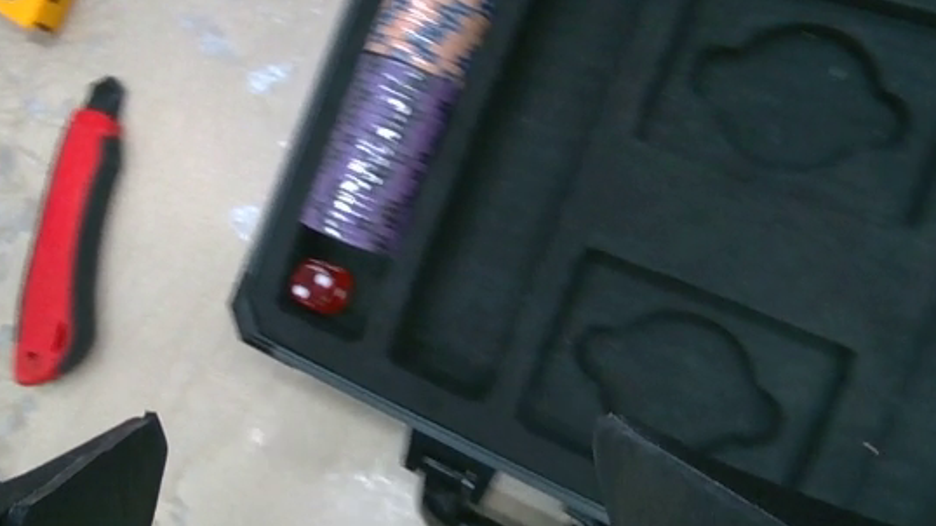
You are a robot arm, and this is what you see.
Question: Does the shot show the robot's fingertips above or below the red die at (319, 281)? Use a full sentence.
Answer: In the shot, the robot's fingertips are below the red die at (319, 281).

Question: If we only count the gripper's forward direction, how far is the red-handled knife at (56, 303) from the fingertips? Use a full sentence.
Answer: The remaining forward travel before the fingers are even with the red-handled knife at (56, 303) is 17.6 cm.

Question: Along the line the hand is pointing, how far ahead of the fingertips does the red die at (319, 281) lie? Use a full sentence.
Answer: To be level with the red die at (319, 281), the gripper must still advance 13.0 cm.

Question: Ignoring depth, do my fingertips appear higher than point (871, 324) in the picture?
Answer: No.

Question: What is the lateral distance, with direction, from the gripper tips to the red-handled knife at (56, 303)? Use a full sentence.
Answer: The side-to-side move that centers the gripper on the red-handled knife at (56, 303) is 16.2 cm left.

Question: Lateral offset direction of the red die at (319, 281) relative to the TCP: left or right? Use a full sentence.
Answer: To bring the tool in line with the red die at (319, 281), nudge it left.

